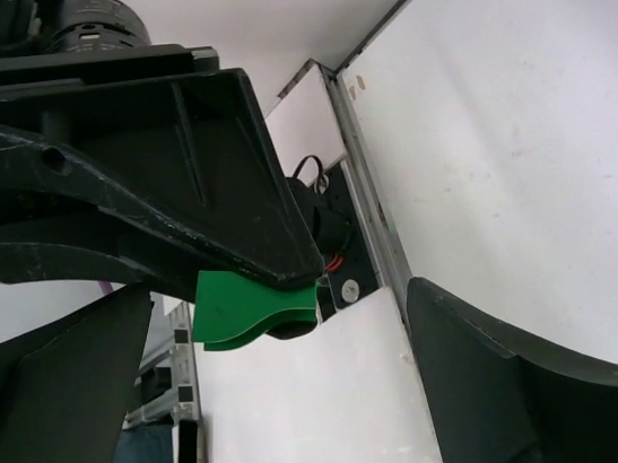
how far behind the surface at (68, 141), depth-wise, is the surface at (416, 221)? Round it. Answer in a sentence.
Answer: That's about 16 inches.
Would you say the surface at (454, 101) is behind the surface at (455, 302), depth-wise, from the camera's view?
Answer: yes
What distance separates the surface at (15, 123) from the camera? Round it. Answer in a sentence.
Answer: The surface at (15, 123) sits about 5 inches away.
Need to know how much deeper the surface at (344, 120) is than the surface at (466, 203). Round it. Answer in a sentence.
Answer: That's about 7 inches.
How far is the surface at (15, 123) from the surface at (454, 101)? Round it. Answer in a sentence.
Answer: They're about 19 inches apart.
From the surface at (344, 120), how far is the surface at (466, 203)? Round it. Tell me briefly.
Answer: Roughly 10 inches.
